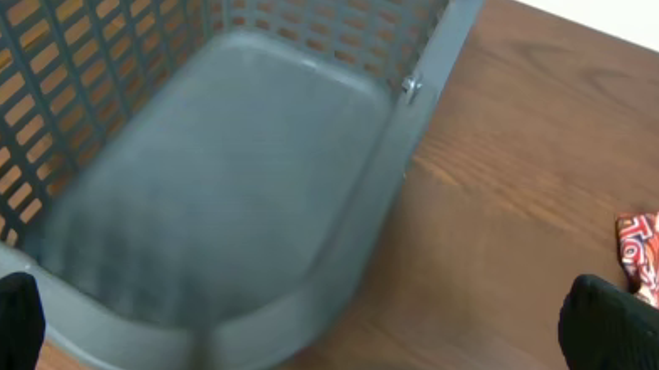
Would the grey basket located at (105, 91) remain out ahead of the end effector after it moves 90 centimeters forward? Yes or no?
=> no
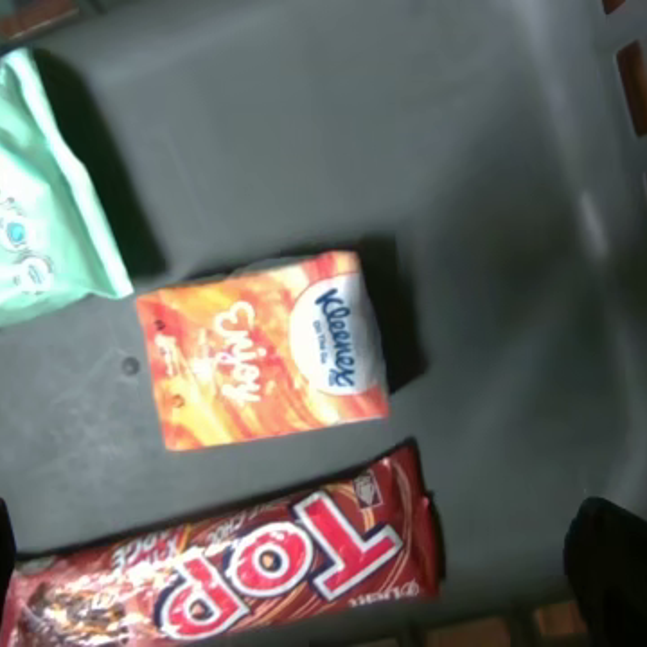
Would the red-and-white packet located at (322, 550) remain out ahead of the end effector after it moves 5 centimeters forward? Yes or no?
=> yes
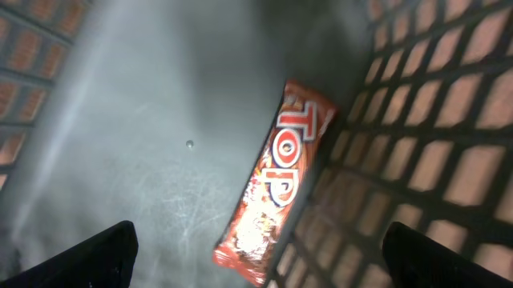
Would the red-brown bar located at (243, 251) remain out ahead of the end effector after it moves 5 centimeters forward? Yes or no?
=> yes
